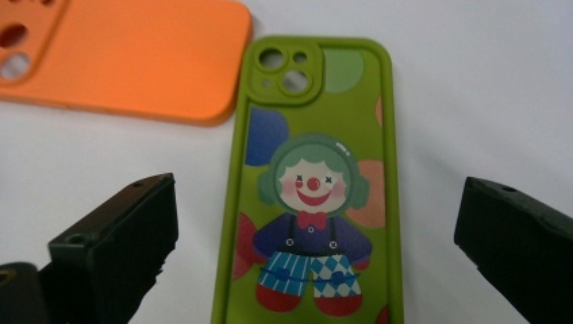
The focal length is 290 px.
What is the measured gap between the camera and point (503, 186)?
0.262 feet

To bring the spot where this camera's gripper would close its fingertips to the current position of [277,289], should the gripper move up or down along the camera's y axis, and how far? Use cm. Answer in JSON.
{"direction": "down", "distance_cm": 4.5}

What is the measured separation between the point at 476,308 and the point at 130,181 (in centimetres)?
16.7

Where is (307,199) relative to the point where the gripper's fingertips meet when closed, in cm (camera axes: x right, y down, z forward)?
(0.0, 1.0, 1.6)

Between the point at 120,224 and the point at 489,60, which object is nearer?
the point at 120,224

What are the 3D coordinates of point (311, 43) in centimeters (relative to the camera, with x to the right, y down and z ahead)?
(1.3, -6.0, 14.9)

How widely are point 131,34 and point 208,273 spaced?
132 mm

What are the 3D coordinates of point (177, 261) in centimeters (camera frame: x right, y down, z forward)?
(-5.0, 4.6, 13.5)

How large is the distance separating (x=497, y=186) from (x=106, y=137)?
0.567 ft

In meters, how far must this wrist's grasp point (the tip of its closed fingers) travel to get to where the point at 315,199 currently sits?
0.019

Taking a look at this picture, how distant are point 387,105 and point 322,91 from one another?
0.103 feet

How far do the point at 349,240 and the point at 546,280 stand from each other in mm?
67

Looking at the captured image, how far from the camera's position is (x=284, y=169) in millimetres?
132

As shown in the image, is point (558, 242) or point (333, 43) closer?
point (558, 242)

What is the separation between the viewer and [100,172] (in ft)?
0.493

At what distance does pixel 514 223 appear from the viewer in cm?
7.0

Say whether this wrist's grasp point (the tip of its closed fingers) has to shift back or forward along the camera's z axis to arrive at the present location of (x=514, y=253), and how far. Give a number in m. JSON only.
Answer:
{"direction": "back", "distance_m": 0.042}

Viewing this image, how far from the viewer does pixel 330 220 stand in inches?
4.94

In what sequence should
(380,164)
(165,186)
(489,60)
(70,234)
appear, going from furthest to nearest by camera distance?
(489,60), (380,164), (165,186), (70,234)

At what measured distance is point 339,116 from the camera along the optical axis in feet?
0.453

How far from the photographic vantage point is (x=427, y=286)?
0.124 meters

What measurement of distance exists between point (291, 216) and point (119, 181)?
90mm

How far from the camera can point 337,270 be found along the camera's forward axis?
4.72 inches

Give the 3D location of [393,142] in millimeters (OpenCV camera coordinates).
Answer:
(49, -9, 133)

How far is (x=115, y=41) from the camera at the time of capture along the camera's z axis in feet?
0.519

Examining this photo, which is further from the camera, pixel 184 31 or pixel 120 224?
pixel 184 31

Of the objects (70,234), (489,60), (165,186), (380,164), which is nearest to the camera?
(70,234)
